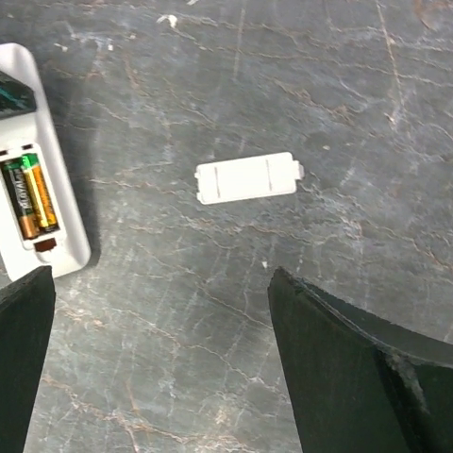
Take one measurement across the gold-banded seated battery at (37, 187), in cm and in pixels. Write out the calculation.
Physical size ≈ 4.4 cm
Edge pixels: (28, 154), (50, 231)
Apparent size = √((50 − 28)² + (231 − 154)²) = 80 px
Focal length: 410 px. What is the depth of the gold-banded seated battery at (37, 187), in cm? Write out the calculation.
Depth = focal length × physical size ÷ apparent size = 410 × 4.4 ÷ 80 = 22.6 cm
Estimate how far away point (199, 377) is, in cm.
24.3
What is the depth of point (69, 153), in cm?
26.2
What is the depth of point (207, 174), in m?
0.24
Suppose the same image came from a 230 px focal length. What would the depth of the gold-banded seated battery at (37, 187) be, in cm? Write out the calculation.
Depth = focal length × physical size ÷ apparent size = 230 × 4.4 ÷ 80 = 12.7 cm
